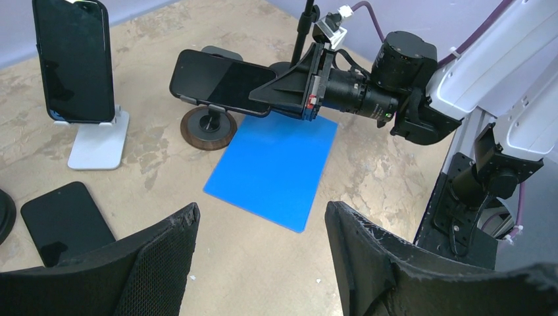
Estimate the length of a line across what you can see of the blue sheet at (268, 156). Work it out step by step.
Physical span ≈ 15.9 cm
Edges: (231, 141), (319, 178)
Span in the image = √((319 - 231)² + (178 - 141)²) = 95 px
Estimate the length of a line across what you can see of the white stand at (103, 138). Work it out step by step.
Physical span ≈ 6.8 cm
Edges: (77, 133), (124, 143)
Span in the image = √((124 - 77)² + (143 - 133)²) = 48 px
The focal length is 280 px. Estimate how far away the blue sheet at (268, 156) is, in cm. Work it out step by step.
Depth = focal length · physical span / span in the image = 280 · 15.9 / 95 = 46.9 cm
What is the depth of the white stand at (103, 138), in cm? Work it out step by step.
Depth = focal length · physical span / span in the image = 280 · 6.8 / 48 = 39.7 cm
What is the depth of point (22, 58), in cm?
49.3
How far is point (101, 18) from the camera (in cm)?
34.0
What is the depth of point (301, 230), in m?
0.417
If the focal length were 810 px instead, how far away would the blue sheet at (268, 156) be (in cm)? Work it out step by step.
Depth = focal length · physical span / span in the image = 810 · 15.9 / 95 = 135.6 cm
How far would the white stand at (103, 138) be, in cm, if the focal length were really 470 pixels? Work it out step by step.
Depth = focal length · physical span / span in the image = 470 · 6.8 / 48 = 66.6 cm
